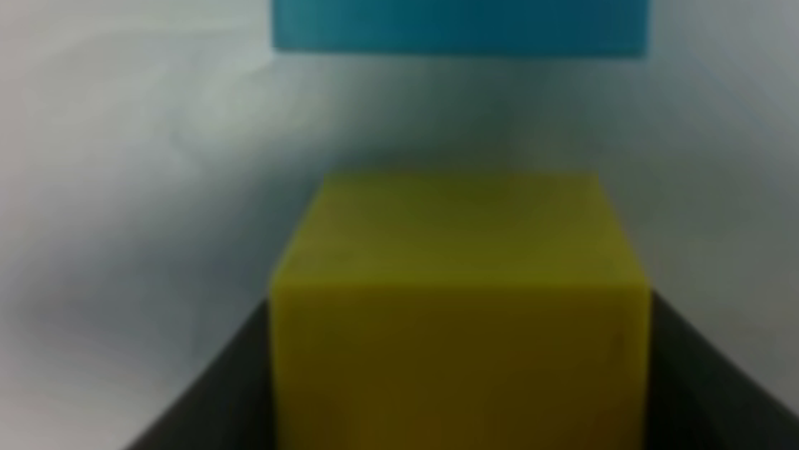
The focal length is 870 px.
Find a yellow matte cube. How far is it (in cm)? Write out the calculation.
Pixel: (461, 316)
Opposite edges: (271, 316), (649, 316)
Span in the image = 649 - 271 = 378 px
Physical span ~ 4.0 cm
Distance from the camera = focal length * physical span / span in the image = 870 * 4.0 / 378 = 9.2 cm
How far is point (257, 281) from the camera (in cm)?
13.2
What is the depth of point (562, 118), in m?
0.130
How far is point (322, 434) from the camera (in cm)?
9.5
